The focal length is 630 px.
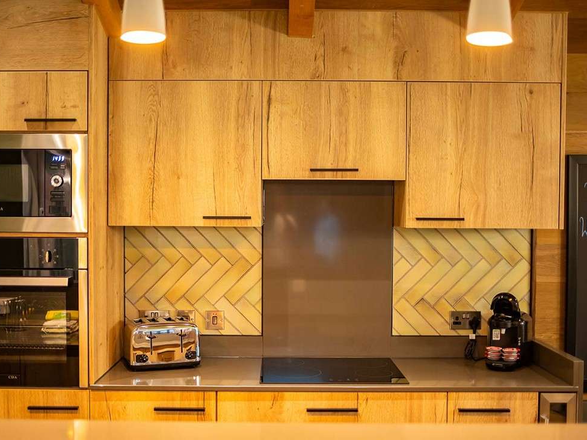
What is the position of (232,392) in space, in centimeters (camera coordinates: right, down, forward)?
(-26, 72, 262)

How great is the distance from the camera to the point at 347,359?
125 inches

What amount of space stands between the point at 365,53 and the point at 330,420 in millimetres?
1609

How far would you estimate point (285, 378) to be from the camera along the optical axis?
275 cm

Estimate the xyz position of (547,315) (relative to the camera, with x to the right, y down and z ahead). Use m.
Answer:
(1.29, 0.48, 3.25)

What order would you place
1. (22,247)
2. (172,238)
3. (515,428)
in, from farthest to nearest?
1. (172,238)
2. (22,247)
3. (515,428)

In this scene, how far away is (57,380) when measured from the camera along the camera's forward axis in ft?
8.54

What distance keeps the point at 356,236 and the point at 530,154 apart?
0.90 metres

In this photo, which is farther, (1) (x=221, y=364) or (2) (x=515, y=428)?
(1) (x=221, y=364)

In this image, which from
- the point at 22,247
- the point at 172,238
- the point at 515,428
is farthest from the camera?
the point at 172,238

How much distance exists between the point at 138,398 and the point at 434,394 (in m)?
1.24

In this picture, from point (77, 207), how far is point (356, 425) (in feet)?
5.85

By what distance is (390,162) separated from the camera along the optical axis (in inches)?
112

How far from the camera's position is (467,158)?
2856mm

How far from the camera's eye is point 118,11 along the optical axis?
2.72m

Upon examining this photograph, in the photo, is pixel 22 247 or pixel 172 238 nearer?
pixel 22 247

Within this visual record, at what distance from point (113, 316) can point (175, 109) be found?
1.02 meters

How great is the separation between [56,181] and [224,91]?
83 centimetres

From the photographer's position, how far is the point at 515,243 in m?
3.25

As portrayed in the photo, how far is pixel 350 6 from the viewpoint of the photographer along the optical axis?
112 inches

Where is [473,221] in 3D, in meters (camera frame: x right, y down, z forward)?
(0.81, 0.01, 2.87)

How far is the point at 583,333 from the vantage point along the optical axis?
323 cm

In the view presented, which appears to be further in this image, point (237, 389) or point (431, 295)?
point (431, 295)
